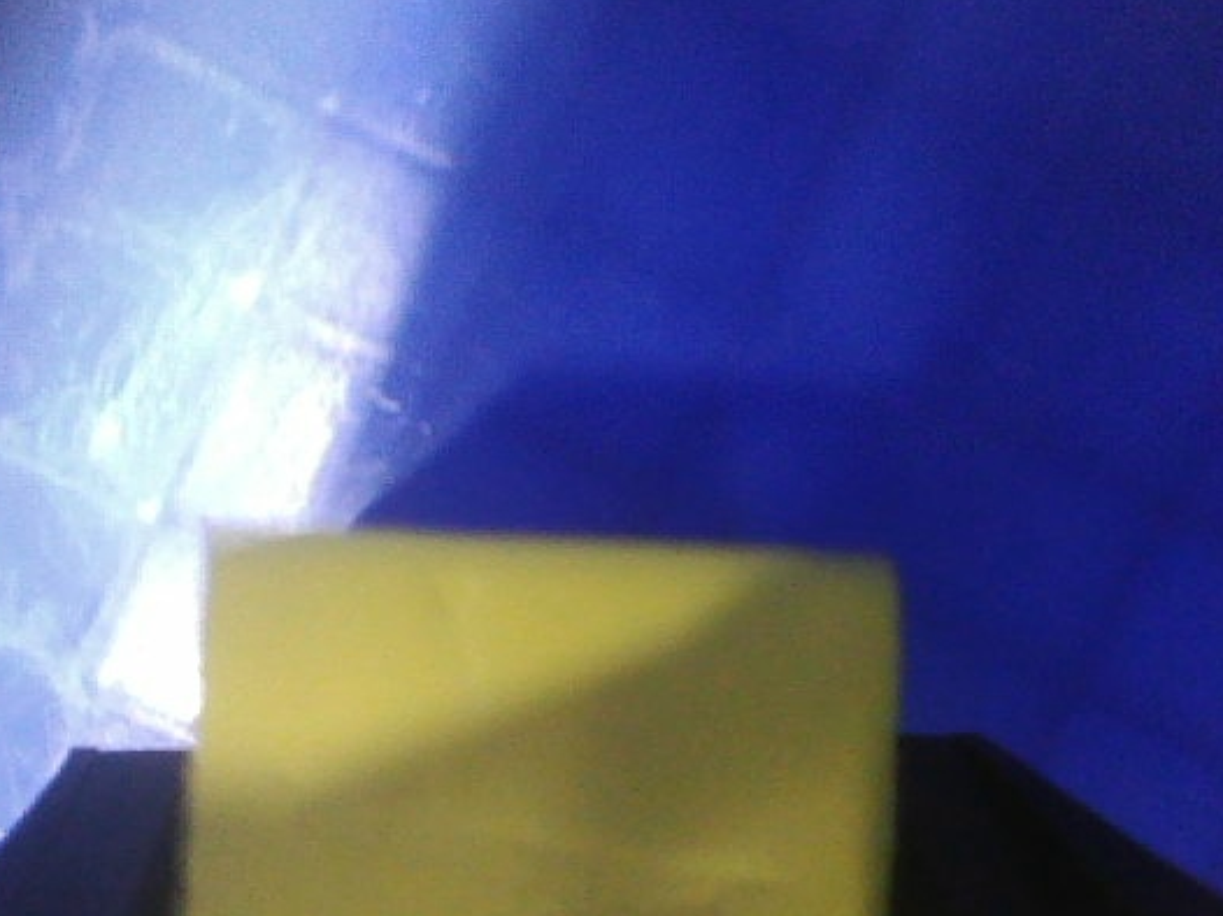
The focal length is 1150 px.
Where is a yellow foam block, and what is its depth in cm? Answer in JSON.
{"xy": [540, 803], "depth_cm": 8.4}
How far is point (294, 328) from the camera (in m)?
0.131
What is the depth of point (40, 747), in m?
0.139
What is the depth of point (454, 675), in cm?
8.4
